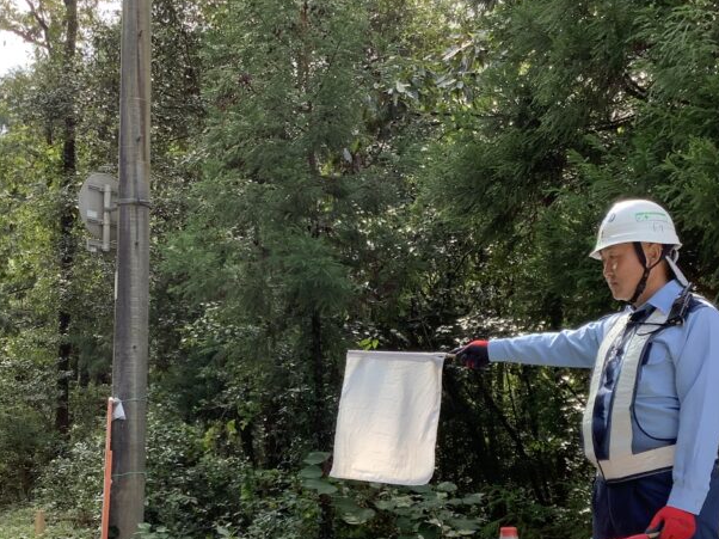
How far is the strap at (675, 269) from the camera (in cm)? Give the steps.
Edge pixels: (634, 242), (634, 306)
True size ~ 19.3 cm
Size in pixels = 306 - 242 = 64 px
Focal length ~ 1090 px
Depth = focal length * true size / size in pixels = 1090 * 19.3 / 64 = 328.7 cm
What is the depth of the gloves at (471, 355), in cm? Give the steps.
Edge pixels: (453, 354), (488, 354)
True size ~ 12.6 cm
Size in pixels = 488 - 453 = 35 px
Depth = focal length * true size / size in pixels = 1090 * 12.6 / 35 = 392.4 cm
